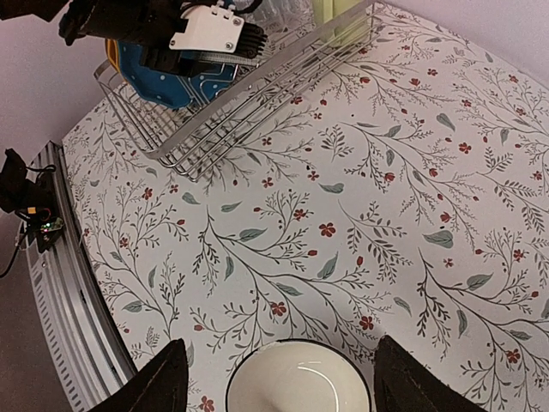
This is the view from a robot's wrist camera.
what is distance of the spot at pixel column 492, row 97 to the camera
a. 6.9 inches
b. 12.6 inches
b
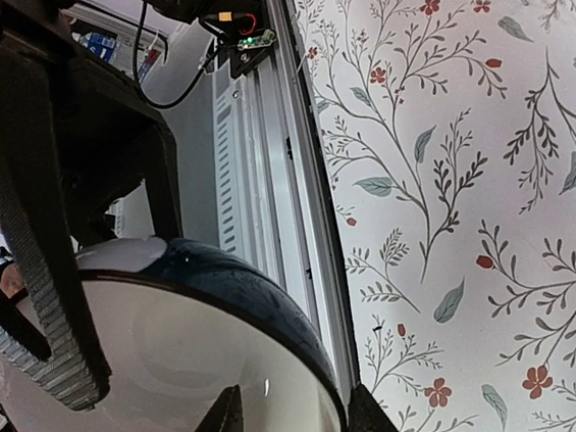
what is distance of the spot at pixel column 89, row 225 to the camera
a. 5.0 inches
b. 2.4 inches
a
